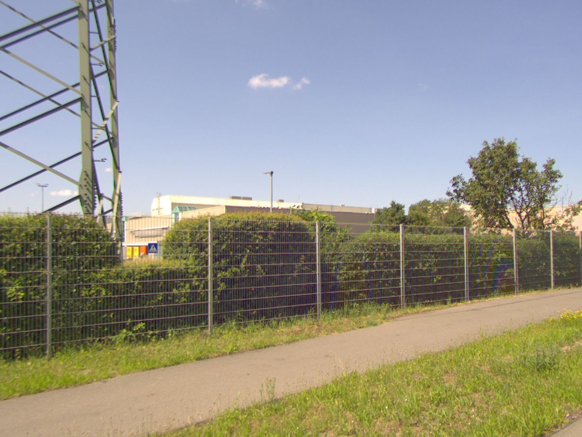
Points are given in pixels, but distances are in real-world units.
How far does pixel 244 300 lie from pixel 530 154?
1174 cm

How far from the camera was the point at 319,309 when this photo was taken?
9.36 meters

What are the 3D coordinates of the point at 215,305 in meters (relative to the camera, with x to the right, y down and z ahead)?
(-1.43, 1.61, 8.76)

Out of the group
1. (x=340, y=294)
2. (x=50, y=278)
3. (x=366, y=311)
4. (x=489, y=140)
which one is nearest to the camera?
(x=50, y=278)

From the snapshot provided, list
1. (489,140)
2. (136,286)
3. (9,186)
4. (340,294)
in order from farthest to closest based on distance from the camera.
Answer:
(489,140)
(9,186)
(340,294)
(136,286)

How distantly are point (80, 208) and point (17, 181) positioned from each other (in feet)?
15.2

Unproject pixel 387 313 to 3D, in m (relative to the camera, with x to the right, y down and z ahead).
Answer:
(2.09, 1.96, 9.80)

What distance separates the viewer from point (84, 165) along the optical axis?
961 cm

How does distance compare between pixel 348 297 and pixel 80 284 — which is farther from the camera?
pixel 348 297

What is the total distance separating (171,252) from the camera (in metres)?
8.97

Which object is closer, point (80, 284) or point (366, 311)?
point (80, 284)

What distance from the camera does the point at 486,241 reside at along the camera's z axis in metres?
13.6

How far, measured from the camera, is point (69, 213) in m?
7.90

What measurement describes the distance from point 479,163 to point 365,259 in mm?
9083

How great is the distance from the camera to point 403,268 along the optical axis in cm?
1086

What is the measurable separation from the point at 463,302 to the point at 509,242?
412 cm

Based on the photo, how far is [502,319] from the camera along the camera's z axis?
9.00 meters

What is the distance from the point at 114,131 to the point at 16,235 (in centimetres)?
650

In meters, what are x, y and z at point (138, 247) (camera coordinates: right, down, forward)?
(-2.46, 0.45, 7.49)

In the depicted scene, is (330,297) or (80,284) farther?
(330,297)

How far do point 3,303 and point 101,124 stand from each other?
507 cm

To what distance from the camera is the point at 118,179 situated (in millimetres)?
12882

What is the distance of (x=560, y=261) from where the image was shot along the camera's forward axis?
646 inches
